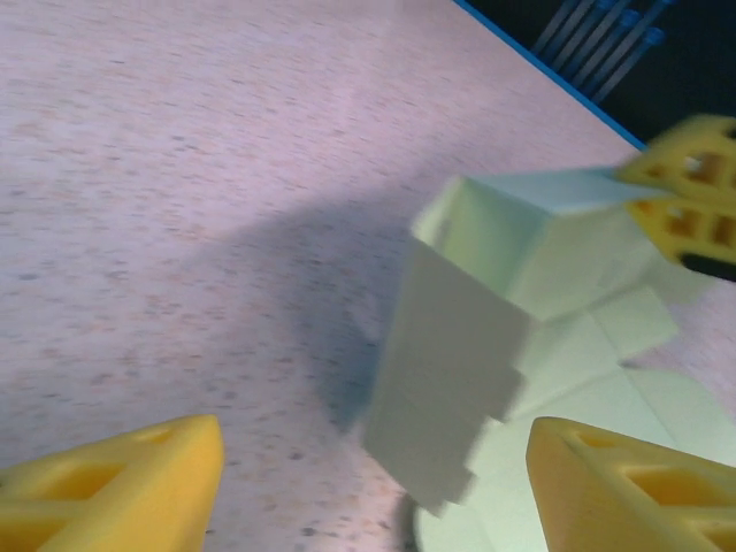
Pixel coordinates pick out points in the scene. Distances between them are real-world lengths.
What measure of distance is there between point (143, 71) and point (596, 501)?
0.307m

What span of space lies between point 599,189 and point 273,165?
7.09 inches

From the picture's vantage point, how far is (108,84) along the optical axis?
0.251 m

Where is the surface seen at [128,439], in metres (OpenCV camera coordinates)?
(-0.042, 0.029, 0.077)

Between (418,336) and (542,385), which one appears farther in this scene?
(542,385)

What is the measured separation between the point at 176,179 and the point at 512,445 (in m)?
0.213

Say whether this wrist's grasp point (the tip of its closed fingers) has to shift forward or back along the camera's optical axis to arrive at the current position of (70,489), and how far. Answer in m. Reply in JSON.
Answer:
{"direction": "back", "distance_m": 0.023}

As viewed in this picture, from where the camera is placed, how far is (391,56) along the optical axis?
420mm

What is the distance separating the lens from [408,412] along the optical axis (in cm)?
14.3

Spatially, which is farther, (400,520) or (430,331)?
(400,520)

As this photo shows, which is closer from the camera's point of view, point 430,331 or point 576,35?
point 430,331

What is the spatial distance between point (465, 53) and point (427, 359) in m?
0.473

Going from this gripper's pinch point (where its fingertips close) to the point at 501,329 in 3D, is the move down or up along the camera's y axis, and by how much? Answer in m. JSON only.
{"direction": "up", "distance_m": 0.021}

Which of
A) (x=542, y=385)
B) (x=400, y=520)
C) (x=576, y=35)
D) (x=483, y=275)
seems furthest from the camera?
(x=576, y=35)

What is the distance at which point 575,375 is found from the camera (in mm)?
256

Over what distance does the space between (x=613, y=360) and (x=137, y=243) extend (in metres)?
0.274

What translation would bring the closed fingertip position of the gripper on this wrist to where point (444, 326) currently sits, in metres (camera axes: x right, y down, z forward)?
(0.019, -0.021, 0.027)

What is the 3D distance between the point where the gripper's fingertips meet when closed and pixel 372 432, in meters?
0.071

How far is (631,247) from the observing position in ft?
0.793

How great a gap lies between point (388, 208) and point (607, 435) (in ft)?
0.719

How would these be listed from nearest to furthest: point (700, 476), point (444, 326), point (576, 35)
point (700, 476), point (444, 326), point (576, 35)

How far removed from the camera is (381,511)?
0.172 m

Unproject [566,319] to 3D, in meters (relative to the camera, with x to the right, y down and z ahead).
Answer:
(0.121, 0.027, 0.272)

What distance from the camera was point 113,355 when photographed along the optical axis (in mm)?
167

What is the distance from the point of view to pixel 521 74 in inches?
21.09

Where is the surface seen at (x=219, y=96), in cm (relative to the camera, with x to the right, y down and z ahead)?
(-9.5, -11.4, 28.3)

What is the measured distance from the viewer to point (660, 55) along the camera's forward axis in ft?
1.780
